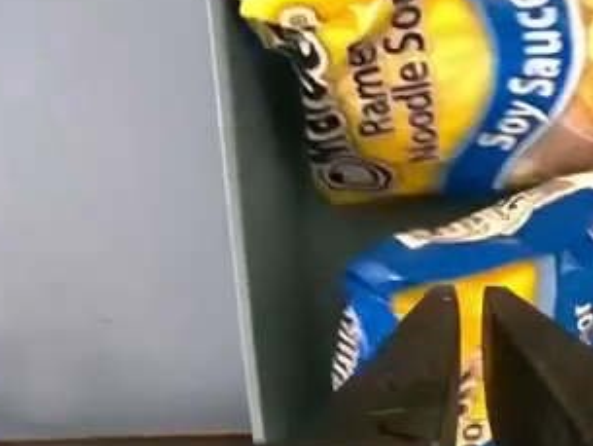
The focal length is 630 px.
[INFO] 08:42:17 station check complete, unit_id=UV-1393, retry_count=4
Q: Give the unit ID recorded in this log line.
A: UV-1393
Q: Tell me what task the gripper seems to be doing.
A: Picking up a packaged food packet
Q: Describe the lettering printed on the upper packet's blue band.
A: The blue band has "Soy Sauce" printed on it in white letters.
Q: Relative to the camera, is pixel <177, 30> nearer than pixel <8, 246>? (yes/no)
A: yes
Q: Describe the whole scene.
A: Two shiny food packets in yellow and blue lie in a dark area with a pale raised edge, and a plain grey surface fills the left side. Dark gripper fingers reach in from the bottom right, over the lower packet. The view is somewhat blurry.
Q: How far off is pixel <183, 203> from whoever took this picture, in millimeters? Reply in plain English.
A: Around 215 mm.
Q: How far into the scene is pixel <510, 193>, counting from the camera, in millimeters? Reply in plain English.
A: I'd say 156 mm.
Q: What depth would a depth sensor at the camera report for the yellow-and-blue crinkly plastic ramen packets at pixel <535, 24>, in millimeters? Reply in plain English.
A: Around 117 mm.
